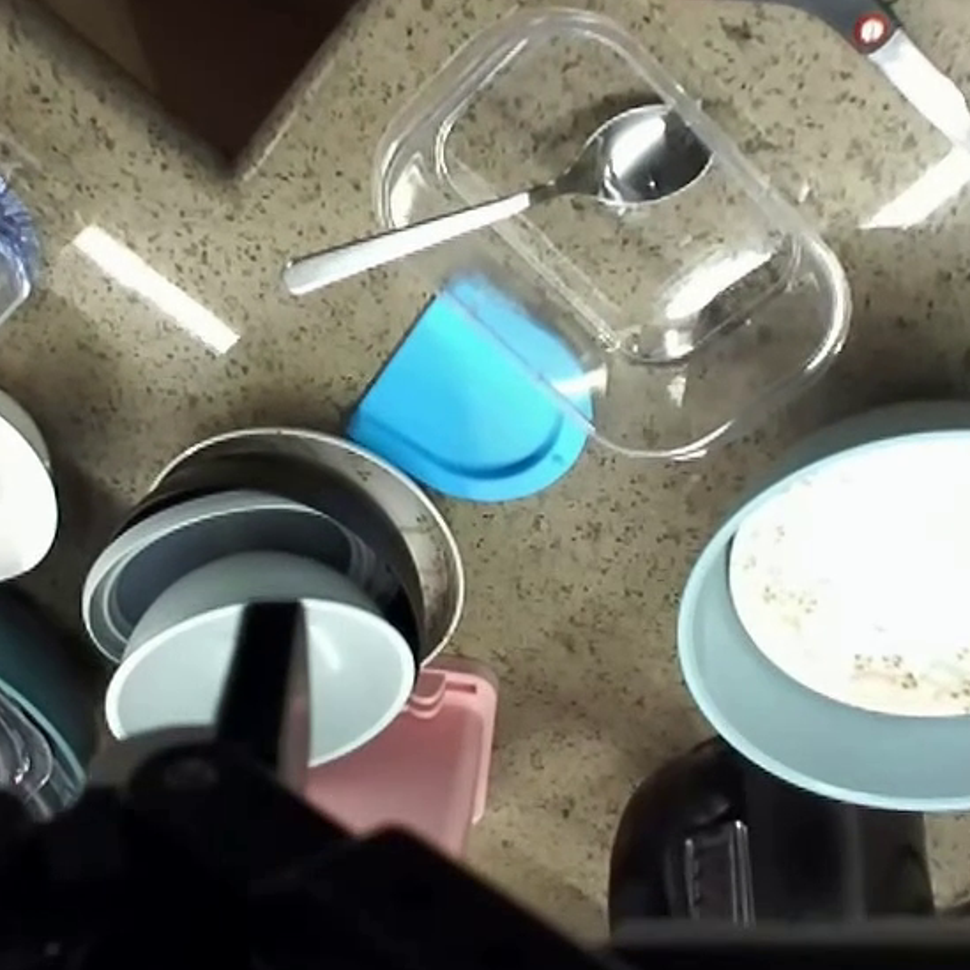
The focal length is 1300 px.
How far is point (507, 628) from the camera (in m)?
0.73
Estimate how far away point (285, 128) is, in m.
0.57
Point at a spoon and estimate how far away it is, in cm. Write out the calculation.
Pixel: (649, 158)
Edges: (286, 274), (696, 137)
Span in the image = √((696 - 286)² + (274 - 137)²) = 432 px
Real span ≈ 17.7 cm
Distance = focal length · real span / span in the image = 1300 · 17.7 / 432 = 53.3 cm
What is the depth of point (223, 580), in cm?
61.6
